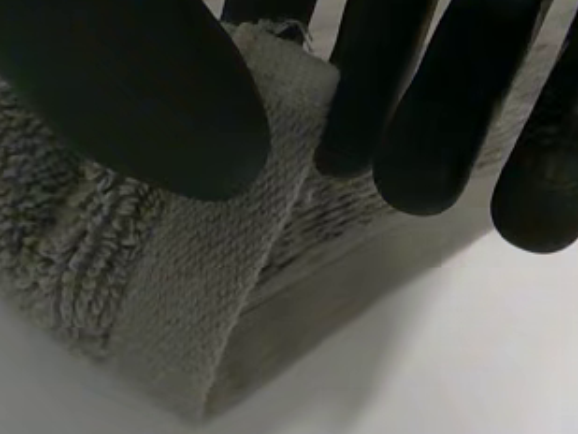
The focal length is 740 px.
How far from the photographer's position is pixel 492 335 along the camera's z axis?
19.0 centimetres

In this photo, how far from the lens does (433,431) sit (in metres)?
0.17

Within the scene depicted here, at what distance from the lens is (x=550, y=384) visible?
0.638 ft

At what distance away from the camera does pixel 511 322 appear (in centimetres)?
19.6

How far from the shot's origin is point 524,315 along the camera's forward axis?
0.657 ft

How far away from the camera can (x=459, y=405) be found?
173 millimetres

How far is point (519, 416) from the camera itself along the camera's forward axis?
0.18 meters

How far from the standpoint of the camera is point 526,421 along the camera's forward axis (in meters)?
0.18

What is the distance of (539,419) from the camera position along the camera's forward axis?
0.19 metres
